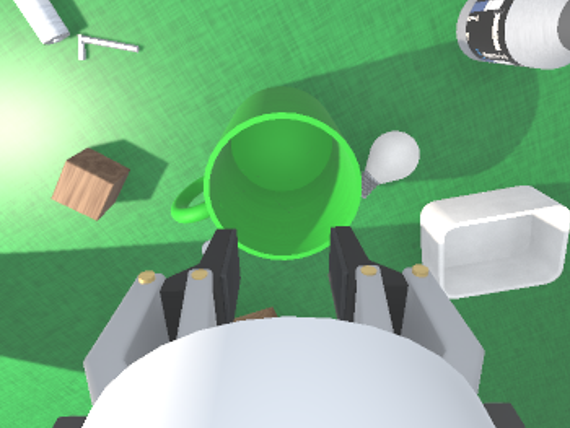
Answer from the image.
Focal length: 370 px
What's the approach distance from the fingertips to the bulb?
Approx. 132 millimetres.
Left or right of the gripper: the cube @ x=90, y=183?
Hmm, left.
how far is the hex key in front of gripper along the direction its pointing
Approx. 163 millimetres.
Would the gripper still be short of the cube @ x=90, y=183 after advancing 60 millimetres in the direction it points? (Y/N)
Y
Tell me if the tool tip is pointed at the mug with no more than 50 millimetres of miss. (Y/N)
Y
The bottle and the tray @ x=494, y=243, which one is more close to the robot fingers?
It would be the bottle.
